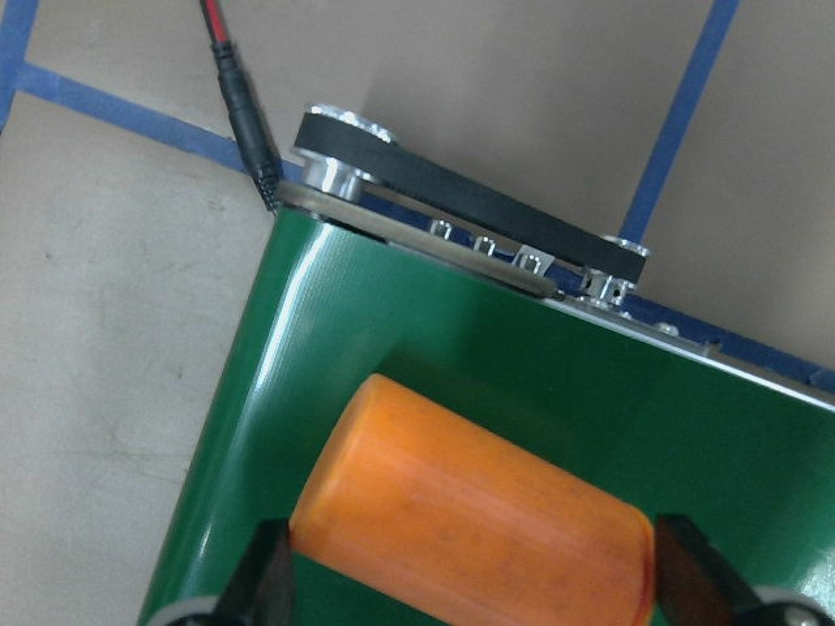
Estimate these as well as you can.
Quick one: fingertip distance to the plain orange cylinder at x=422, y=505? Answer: I estimate 3.0 cm.
